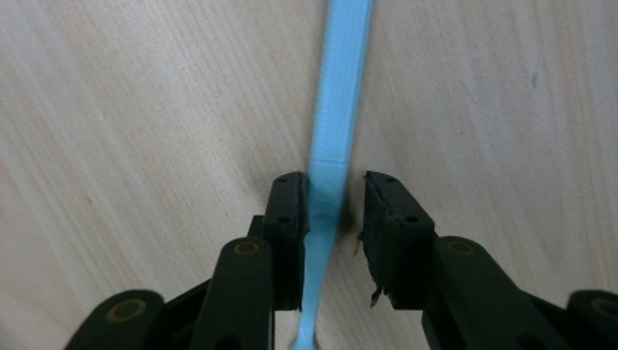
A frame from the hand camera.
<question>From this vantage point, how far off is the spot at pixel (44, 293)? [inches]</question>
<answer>4 in</answer>
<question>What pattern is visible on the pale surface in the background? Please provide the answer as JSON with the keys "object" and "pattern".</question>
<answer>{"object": "pale surface", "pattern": "wood grain"}</answer>
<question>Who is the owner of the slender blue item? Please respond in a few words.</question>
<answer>The photo cannot tell.</answer>
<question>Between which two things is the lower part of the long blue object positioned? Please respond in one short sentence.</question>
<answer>The lower part of the long blue object is positioned between the two black gripper fingers.</answer>
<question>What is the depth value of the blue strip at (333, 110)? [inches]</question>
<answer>4 in</answer>
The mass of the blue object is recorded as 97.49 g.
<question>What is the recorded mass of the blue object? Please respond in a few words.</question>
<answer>97.49 g</answer>
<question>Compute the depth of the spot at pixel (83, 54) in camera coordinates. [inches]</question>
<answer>4 in</answer>
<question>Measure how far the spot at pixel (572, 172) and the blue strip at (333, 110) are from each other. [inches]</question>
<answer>3 in</answer>
